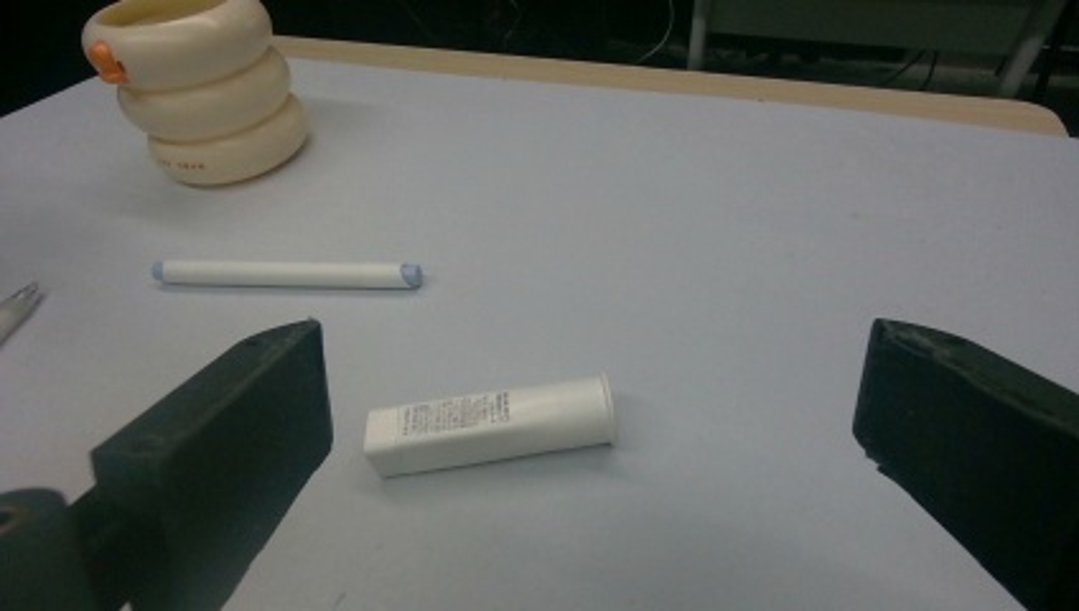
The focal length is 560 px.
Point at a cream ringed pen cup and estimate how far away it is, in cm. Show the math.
Location: (197, 85)
Opposite edges: (125, 113), (279, 53)
Size in pixels = √((279 − 125)² + (113 − 53)²) = 165 px
True size ≈ 9.7 cm
Depth = focal length × true size ÷ size in pixels = 560 × 9.7 ÷ 165 = 32.9 cm
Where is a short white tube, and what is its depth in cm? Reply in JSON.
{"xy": [492, 423], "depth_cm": 19.1}
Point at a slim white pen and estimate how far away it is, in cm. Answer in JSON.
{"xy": [283, 273], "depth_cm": 28.0}
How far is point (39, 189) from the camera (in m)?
0.38
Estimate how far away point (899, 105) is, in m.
0.41
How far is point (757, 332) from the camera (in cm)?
23.8
